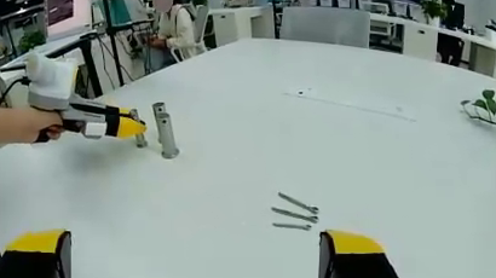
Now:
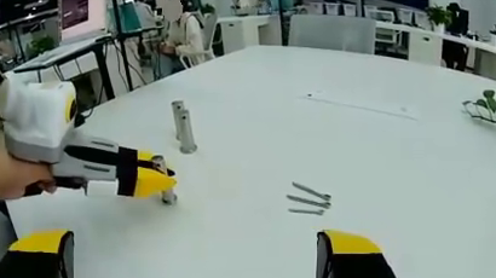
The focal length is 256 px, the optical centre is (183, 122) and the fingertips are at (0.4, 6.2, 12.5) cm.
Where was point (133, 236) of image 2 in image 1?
[120, 240]
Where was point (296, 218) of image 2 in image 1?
[281, 233]
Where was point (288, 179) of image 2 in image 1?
[274, 186]
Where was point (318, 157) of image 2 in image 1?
[307, 163]
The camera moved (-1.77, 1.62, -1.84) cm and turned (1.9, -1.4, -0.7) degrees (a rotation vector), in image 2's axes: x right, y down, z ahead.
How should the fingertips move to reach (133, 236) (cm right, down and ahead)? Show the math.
Same point in image 1: (120, 240)
Lens distortion: too large to triangulate
Estimated depth ≈ 25.0 cm
Right of the camera ≈ -5.3 cm
Down from the camera ≈ 12.1 cm
Offset = (right, down, depth) - fingertips = (-5.3, 12.1, 25.0) - (0.4, 6.2, 12.5) = (-5.7, 5.9, 12.5) cm
Between the fingers? no
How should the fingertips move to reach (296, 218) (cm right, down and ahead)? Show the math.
Same point in image 1: (281, 233)
Lens distortion: significant, but it mostly cancels in the depth
Corrected for the turn = (281, 233) rotated by (-1.9, 1.4, 0.7) degrees = (288, 246)
Disparity in y = 246 - 218 = 28 px
Pixels from centre = 246 - 122 = 124 px
Depth = (focal length × move down - pixels from centre × move ahead) / disparity = (256 × 1.62 - 124 × (-1.84)) / 28 = (414.72 - (-228.16)) / 28 = 642.88 / 28 = 23.0 cm
Right of the camera ≈ 11.5 cm
Down from the camera ≈ 9.8 cm
Offset = (right, down, depth) - fingertips = (11.5, 9.8, 23.0) - (0.4, 6.2, 12.5) = (11.1, 3.6, 10.5) cm
Between the fingers? no
